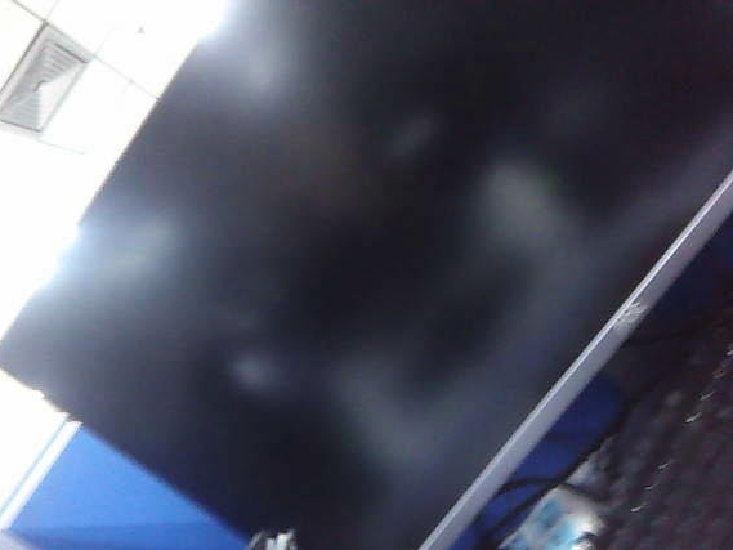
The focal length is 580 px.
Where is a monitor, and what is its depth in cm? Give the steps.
Location: (398, 285)
Endpoints: (187, 58), (586, 342)
Size in the image = √((586 - 187)² + (342 - 58)²) = 490 px
Real size ≈ 34.1 cm
Depth = focal length · real size / size in the image = 580 · 34.1 / 490 = 40.4 cm
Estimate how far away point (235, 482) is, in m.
0.447
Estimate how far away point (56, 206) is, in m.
4.135
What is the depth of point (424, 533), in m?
0.451
